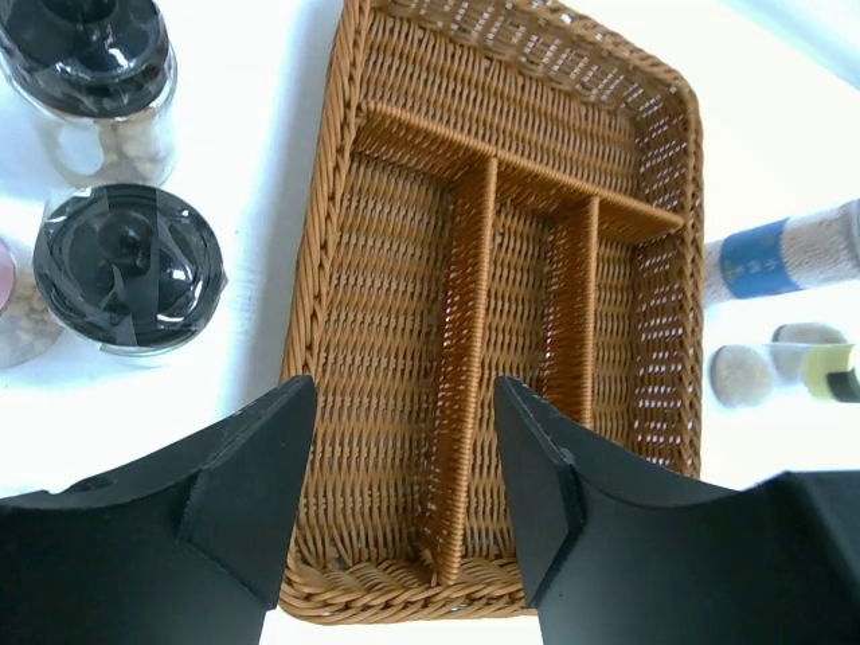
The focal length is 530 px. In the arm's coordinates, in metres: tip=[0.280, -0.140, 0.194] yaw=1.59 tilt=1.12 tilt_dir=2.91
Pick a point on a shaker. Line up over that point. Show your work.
Shaker: pixel (126, 258)
Where the gripper would land: (277, 406)
Gap right in the picture ≈ -0.077 m
Gap up in the picture ≈ 0.047 m
Picture right, in the arm's axes = (cos(yaw), sin(yaw)) = (cos(1.59), sin(1.59)) = (-0.019, 1.000)
Picture up, in the arm's axes = (-sin(yaw), cos(yaw)) = (-1.000, -0.019)
Move = gap right * picture right + gap up * picture up = -0.077 * (-0.019, 1.000) + 0.047 * (-1.000, -0.019) = (-0.046, -0.078) m
New position = tip + move = (0.280, -0.140) + (-0.046, -0.078) = (0.234, -0.218) m
Length of the move = sqrt((-0.046)^2 + (-0.078)^2) = 0.091 m
Lined up to begin with (within 0.02 m)? 0.091 >= 0.02, so no
